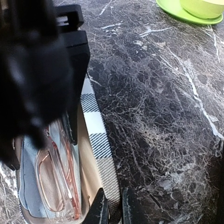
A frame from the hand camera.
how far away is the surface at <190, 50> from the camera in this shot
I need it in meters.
~0.218 meters
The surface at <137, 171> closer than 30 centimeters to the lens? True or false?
true
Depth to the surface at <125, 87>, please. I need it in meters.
~0.195 meters
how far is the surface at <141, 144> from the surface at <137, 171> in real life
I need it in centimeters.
~2.8 centimeters
